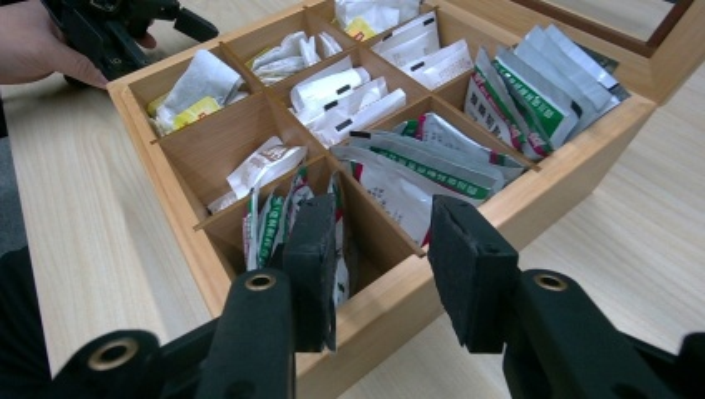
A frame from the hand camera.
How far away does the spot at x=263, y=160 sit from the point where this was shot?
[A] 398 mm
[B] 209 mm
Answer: B
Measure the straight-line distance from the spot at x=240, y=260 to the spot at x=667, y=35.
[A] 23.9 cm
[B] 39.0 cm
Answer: A
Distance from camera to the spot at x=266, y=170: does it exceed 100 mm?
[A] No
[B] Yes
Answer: B
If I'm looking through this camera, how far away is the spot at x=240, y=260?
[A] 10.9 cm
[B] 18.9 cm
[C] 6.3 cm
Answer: B
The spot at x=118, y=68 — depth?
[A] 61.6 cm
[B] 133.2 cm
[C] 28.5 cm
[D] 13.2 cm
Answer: C
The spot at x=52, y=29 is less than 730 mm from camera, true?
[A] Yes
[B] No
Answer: A
